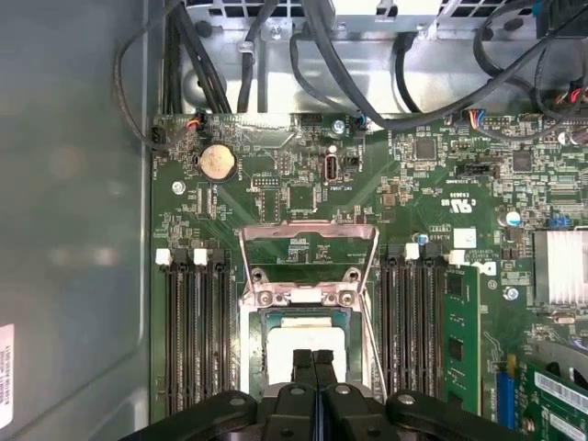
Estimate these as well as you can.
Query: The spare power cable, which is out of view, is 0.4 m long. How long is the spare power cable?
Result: 0.4 m
Query: Next: pixel (36, 149) or pixel (141, 222), which is closer to the camera?
Result: Pixel (36, 149) is in front.
Query: Say how far the socket located at (250, 343) is from the chip located at (295, 333). A rough figure will do.
Result: It comes to 3 cm.
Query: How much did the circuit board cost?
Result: Can't tell from the photo.
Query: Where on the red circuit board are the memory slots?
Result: The circuit board is actually green, and its memory slots are on both sides of the processor area.
Query: Give the depth of pixel (175, 269) relative to the camera. A rough figure will do.
Result: Maybe 21 cm.
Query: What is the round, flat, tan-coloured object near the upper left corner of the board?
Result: It looks like a coin cell battery.
Query: Find the distance between the chip located at (295, 333) and the camera. A rough figure will do.
Result: Its depth is about 20 cm.
